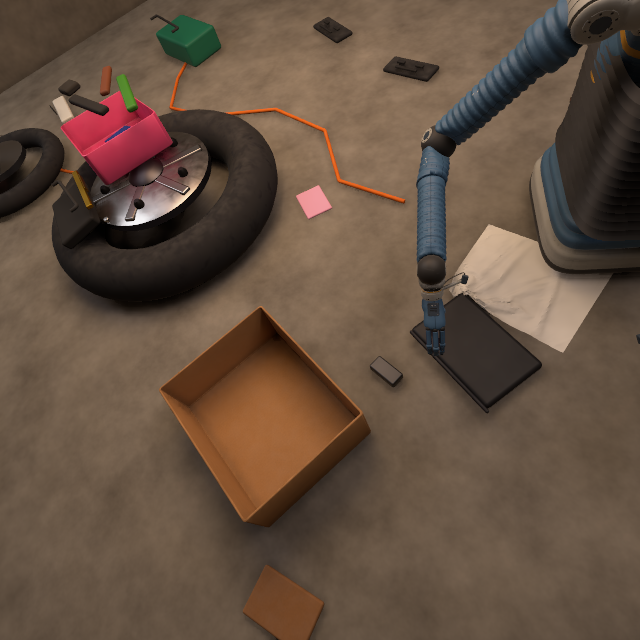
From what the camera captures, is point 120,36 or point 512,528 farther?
point 120,36

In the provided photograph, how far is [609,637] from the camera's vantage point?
115.1cm

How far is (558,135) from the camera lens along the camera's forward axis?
5.457 feet

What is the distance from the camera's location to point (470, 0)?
2686 millimetres

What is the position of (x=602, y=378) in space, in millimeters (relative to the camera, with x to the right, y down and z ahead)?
(946, 196, 1464)

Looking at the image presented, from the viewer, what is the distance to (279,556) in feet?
4.659

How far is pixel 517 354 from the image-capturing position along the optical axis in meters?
1.531

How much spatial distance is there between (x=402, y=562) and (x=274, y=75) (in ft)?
9.025

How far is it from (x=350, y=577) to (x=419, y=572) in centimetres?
21.1

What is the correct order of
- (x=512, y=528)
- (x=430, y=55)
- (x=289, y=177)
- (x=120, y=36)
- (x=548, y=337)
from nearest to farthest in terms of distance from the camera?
(x=512, y=528), (x=548, y=337), (x=289, y=177), (x=430, y=55), (x=120, y=36)

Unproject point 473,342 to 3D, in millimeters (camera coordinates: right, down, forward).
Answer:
(557, 82, 1587)

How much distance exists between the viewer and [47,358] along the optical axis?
6.719 feet

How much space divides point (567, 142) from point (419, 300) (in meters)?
0.749

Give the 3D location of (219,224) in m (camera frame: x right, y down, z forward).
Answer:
(-0.436, -0.414, 1.896)

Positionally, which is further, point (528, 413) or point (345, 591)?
point (528, 413)

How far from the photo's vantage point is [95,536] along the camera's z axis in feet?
5.207

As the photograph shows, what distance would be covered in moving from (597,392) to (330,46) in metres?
2.537

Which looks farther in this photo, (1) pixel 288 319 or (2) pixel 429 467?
(1) pixel 288 319

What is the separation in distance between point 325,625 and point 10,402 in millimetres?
1652

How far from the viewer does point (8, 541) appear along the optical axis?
1.652 meters

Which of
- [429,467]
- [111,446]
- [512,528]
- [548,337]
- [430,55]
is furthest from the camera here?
[430,55]

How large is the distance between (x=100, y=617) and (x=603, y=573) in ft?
5.122

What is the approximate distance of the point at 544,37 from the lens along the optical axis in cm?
108.0
